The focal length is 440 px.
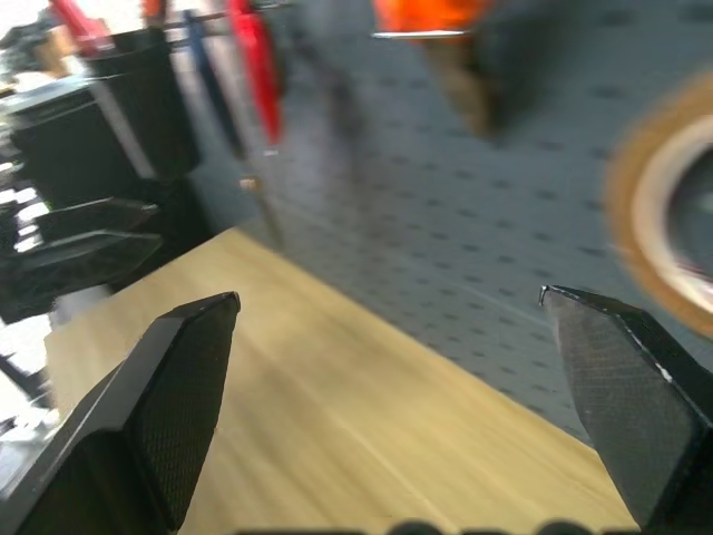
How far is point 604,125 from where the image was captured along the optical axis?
0.573 feet

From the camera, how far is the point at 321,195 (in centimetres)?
38.9

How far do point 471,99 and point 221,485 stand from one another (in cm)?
31.4

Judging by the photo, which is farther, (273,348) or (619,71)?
(273,348)

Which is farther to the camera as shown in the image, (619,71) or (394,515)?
(394,515)

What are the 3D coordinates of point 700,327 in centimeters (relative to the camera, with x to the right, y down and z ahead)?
(14.2, 2.4, 17.6)

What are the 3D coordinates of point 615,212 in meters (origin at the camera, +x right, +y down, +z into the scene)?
(0.111, -0.023, 0.182)

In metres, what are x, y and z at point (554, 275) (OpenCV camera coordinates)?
(0.111, 0.004, 0.238)

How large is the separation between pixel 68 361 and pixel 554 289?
1.883 ft

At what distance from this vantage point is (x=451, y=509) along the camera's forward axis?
0.914 ft

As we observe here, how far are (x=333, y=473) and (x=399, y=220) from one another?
0.189 meters

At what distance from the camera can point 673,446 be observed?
0.207 ft

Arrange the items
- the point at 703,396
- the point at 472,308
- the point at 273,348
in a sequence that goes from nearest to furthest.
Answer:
1. the point at 703,396
2. the point at 472,308
3. the point at 273,348

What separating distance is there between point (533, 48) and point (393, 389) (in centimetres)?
26.7

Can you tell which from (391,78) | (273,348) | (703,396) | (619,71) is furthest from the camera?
(273,348)

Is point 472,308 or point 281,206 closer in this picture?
point 472,308

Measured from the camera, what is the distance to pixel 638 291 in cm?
20.1

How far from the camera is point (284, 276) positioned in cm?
52.9

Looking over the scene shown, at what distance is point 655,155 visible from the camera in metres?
0.158

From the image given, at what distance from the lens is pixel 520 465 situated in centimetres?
29.1

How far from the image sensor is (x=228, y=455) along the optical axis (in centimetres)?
35.0

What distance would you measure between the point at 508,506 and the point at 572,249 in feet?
0.552

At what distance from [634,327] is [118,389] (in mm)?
85
